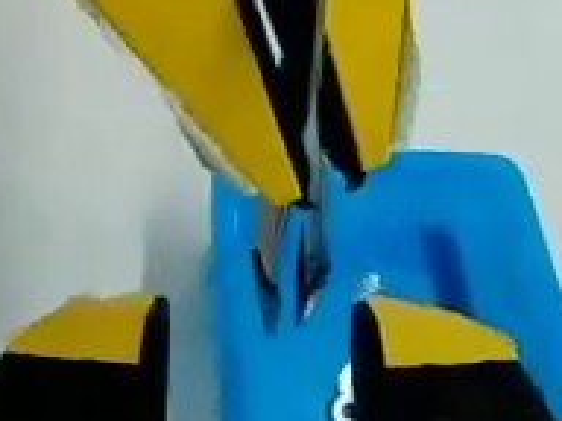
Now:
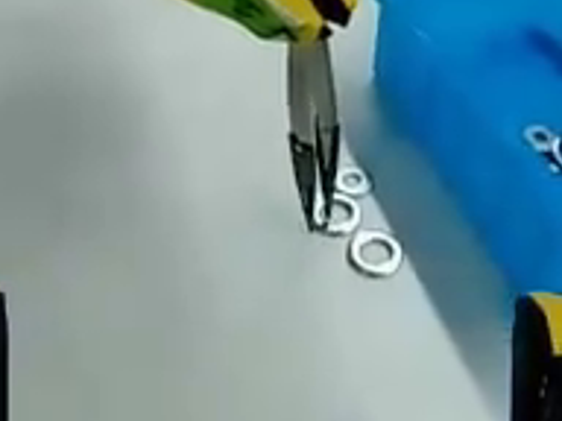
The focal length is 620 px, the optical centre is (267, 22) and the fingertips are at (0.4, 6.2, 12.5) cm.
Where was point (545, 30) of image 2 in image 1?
[449, 232]
